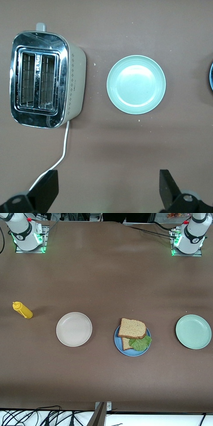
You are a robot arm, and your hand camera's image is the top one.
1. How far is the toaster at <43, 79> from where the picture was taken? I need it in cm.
46 cm
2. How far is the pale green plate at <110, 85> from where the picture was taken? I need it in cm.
59 cm
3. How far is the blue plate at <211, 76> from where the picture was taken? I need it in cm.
57 cm
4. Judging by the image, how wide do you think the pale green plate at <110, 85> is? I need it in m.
0.20 m
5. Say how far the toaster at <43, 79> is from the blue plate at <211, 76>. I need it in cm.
52 cm
